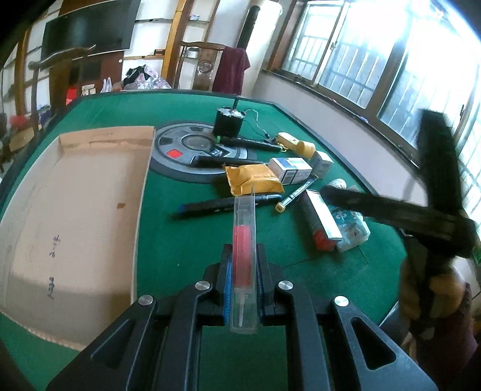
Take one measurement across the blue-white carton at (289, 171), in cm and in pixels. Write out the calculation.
Real span ≈ 4.5 cm
Endpoints: (289, 157), (289, 184)
Apparent span = 184 - 157 = 27 px
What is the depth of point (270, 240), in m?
0.212
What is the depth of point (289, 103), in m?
1.471
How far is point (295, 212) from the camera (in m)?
0.259
